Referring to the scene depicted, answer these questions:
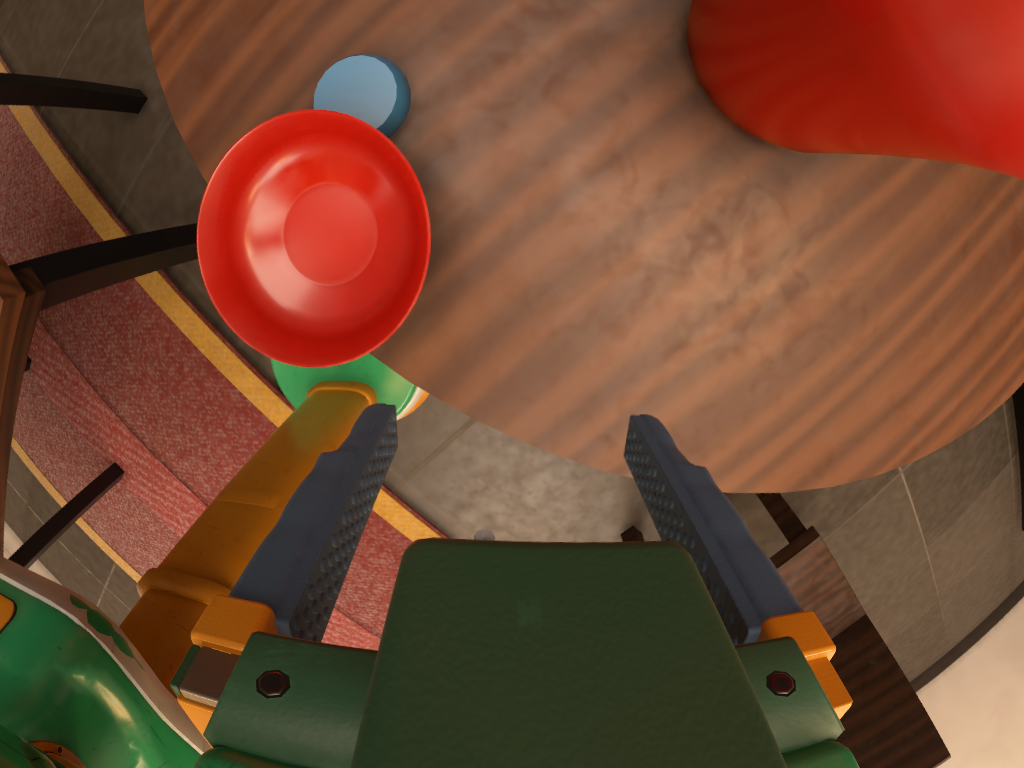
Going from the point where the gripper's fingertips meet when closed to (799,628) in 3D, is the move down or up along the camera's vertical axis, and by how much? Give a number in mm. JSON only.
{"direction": "down", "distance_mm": 28}

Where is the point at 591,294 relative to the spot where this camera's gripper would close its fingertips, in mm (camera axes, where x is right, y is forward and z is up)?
(57, 176, 81)

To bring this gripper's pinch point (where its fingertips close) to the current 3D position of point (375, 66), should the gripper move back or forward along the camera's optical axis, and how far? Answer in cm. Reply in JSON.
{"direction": "forward", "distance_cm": 9.6}

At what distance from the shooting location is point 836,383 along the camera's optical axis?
14.39 inches

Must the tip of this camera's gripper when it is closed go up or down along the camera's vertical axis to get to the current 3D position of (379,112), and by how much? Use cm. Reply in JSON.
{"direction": "up", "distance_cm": 19.6}

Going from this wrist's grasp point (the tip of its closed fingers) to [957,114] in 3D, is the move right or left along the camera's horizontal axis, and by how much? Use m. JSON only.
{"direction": "right", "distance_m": 0.151}

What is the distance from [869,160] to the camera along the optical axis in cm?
29.2

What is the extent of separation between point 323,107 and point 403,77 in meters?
0.058

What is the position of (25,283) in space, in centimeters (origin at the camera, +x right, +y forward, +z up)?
(-61.8, 38.2, 12.8)

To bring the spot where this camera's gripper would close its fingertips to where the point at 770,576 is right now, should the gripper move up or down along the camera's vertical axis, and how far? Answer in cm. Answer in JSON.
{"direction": "down", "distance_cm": 2.3}

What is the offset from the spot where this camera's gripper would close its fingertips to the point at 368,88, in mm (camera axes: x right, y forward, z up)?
(-95, 102, 213)

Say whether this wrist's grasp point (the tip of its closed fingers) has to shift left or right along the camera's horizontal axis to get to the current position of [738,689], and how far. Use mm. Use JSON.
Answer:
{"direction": "right", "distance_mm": 18}

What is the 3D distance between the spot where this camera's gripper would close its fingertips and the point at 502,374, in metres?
0.201

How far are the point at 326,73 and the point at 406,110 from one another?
0.064 metres

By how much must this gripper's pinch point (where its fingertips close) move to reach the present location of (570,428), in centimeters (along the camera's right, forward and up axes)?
(4.6, 21.6, -1.9)

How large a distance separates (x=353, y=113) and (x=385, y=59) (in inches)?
1.74

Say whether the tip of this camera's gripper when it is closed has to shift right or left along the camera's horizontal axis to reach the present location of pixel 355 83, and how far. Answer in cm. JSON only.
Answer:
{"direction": "left", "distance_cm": 10.5}

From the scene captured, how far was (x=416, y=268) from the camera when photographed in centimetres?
30.4

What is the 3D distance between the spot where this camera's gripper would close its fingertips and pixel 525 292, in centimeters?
19.5

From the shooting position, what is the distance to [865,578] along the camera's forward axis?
1514 mm
